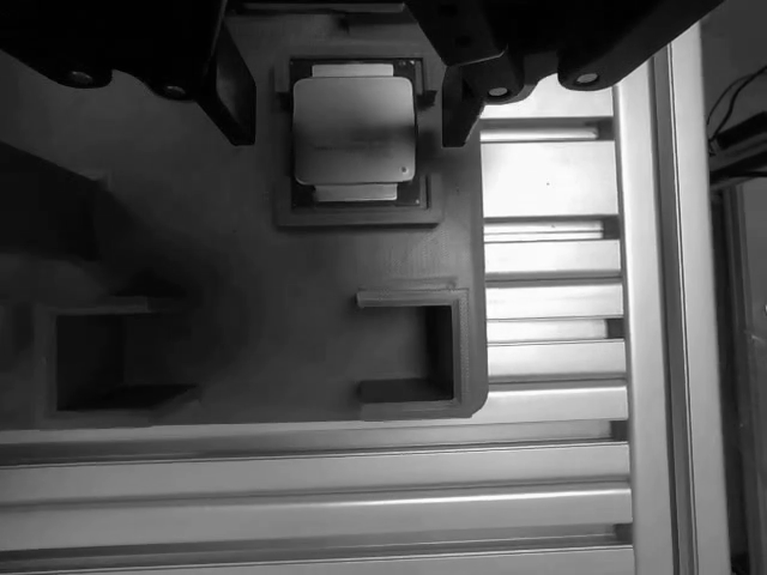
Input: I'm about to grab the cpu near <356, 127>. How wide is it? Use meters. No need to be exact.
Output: 0.04
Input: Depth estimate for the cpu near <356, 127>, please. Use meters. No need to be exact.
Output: 0.16
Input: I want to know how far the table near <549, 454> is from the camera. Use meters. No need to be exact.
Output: 0.18
